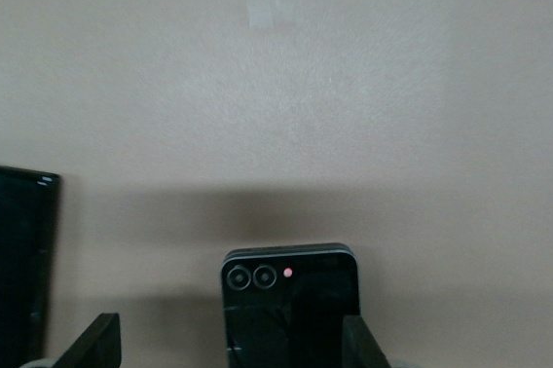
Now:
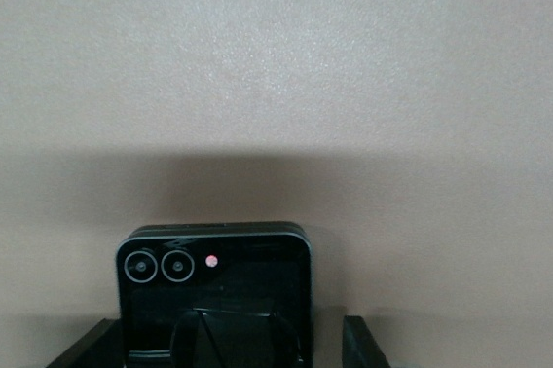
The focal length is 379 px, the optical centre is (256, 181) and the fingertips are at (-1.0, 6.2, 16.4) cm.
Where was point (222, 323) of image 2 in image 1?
[297, 318]
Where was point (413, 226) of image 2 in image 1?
[430, 242]
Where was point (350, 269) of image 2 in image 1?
[385, 275]
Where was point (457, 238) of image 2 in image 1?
[463, 250]
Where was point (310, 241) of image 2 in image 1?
[356, 257]
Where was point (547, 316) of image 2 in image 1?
[539, 306]
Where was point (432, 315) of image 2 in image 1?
[449, 308]
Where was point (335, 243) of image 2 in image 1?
[373, 257]
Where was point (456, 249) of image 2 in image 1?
[463, 258]
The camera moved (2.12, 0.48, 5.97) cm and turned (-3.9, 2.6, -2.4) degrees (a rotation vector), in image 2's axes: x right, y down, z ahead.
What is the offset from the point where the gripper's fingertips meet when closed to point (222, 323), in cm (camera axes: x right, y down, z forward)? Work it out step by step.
Match in image 1: (297, 318)
Lens distortion: small
With the camera's turn undone = (297, 318) rotated by (3.9, -2.6, 2.4) degrees = (274, 290)
Shift in x = 274 - 222 = 52 px
Pixels from centre = 274 - 256 = 18 px
Depth = (focal length * move right - pixels from centre * move ahead) / shift = (379 * 2.12 - 18 * 5.97) / 52 = (803.48 - 107.46) / 52 = 696.02 / 52 = 13.4 cm
Right of the camera = (x - centre x) * depth / focal length = (222 - 256) * 13.4 / 379 = -1.2 cm
Down from the camera = (y - centre y) * depth / focal length = (323 - 181) * 13.4 / 379 = 5.0 cm
From the fingertips = (right, down, depth) - fingertips = (-1.2, 5.0, 13.4) - (-1.0, 6.2, 16.4) = (-0.2, -1.2, -3.0) cm
Between the fingers? maybe
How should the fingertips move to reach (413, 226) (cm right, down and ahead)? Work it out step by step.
Match in image 1: (430, 242)
Lens distortion: small
With the camera's turn undone = (430, 242) rotated by (3.9, -2.6, 2.4) degrees = (406, 222)
Shift in x = 406 - 413 = -7 px, too small to triangulate
Estimated depth ~ 14.4 cm
Right of the camera = (x - centre x) * depth / focal length = (413 - 256) * 14.4 / 379 = 6.0 cm
Down from the camera = (y - centre y) * depth / focal length = (226 - 181) * 14.4 / 379 = 1.7 cm
From the fingertips = (right, down, depth) - fingertips = (6.0, 1.7, 14.4) - (-1.0, 6.2, 16.4) = (7.0, -4.5, -2.0) cm
Between the fingers? no
